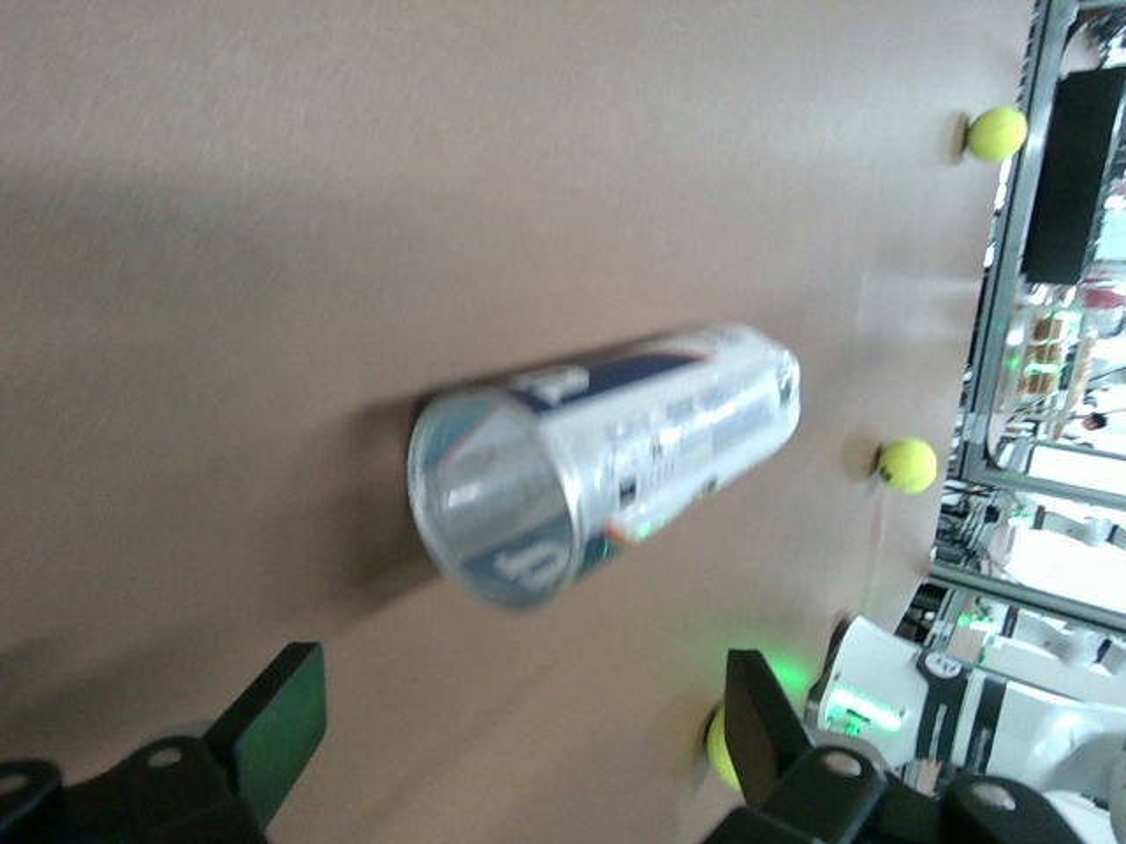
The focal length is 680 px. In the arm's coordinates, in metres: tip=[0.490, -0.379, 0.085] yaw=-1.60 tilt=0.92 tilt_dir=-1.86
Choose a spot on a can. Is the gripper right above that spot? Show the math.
Can: pixel (556, 466)
Spot straight below the gripper: (312, 576)
Gap right in the image ≈ 0.058 m
Gap up in the image ≈ 0.033 m
Image right, in the arm's axes = (cos(yaw), sin(yaw)) = (cos(-1.60), sin(-1.60)) = (-0.029, -1.000)
Image up, in the arm's axes = (-sin(yaw), cos(yaw)) = (1.000, -0.029)
Move = gap right × image right + gap up × image up = 0.058 × (-0.029, -1.000) + 0.033 × (1.000, -0.029) = (0.031, -0.059) m
Goal = tip + move = (0.490, -0.379) + (0.031, -0.059) = (0.521, -0.438) m
Length of the move = √(0.031² + (-0.059)²) = 0.067 m
Lined up (within 0.02 m)? 0.067 ≥ 0.02, so no
